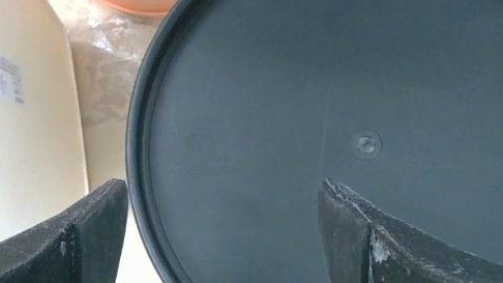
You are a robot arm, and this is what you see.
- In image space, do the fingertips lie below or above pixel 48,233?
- The fingertips appear above pixel 48,233 in the photo.
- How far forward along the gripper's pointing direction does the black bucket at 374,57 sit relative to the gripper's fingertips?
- 3.7 inches in the pointing direction.
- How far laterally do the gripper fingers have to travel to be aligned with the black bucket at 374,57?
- That's 3.0 inches right.
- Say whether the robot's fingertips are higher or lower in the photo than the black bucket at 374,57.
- In the photo, the robot's fingertips appear lower than the black bucket at 374,57.
